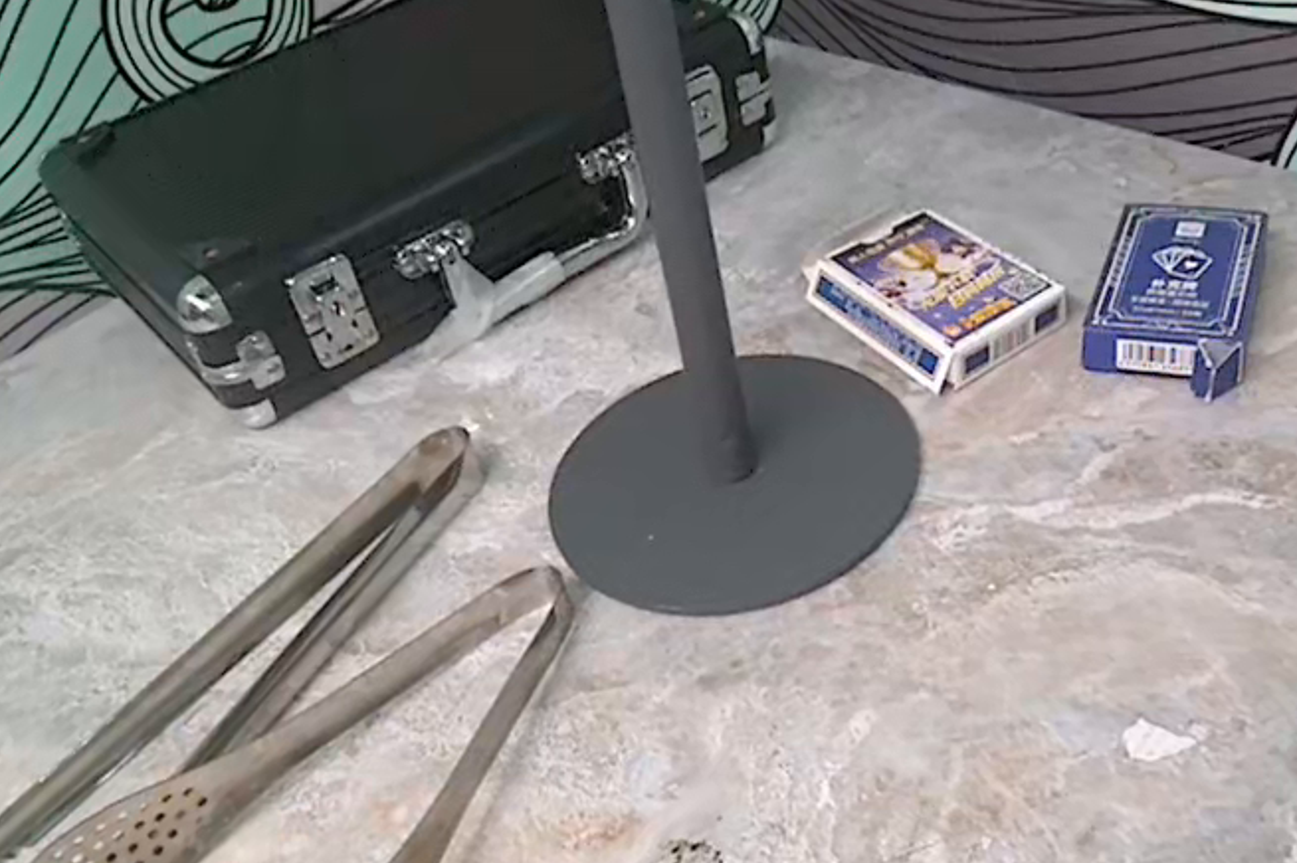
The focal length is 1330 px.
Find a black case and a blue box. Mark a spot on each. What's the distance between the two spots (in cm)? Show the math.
Black case: at (276, 212), depth ~ 57.4 cm
Blue box: at (1173, 311), depth ~ 53.4 cm
Gap in the image plane ~ 37.8 cm
Depth gap = 57.4 - 53.4 = 4.0 cm
Total distance = sqrt(gap in the image plane**2 + depth gap**2) = sqrt(37.8**2 + 4.0**2) = 38.0 cm
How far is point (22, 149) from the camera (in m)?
0.67
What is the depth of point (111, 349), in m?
0.64
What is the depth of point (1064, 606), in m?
0.46
